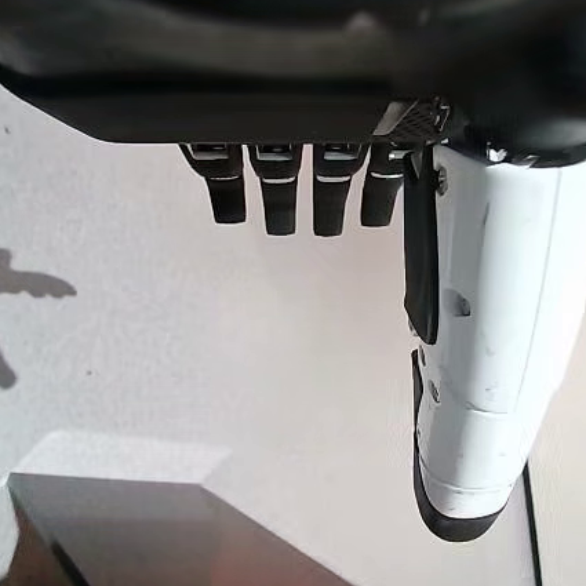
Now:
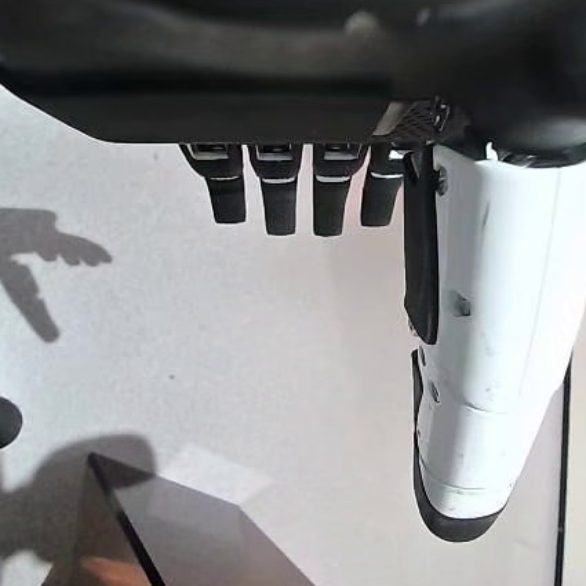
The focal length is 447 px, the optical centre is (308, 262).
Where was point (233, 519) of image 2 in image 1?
[195, 500]
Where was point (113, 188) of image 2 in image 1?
out of view
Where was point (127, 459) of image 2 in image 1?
[57, 470]
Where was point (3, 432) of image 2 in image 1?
out of view
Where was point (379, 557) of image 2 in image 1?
[358, 495]
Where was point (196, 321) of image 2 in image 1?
[108, 307]
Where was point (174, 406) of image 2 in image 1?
[102, 401]
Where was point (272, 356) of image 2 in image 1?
[205, 326]
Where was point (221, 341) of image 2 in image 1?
[142, 322]
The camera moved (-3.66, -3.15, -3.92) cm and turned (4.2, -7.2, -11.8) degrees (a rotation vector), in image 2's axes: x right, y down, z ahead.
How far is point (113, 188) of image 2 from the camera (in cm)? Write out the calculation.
Match in image 1: out of view, so can't triangulate
Depth by eye: about 60.8 cm
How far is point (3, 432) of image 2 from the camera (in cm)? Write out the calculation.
Match in image 1: out of view, so can't triangulate
Depth by eye: about 47.8 cm
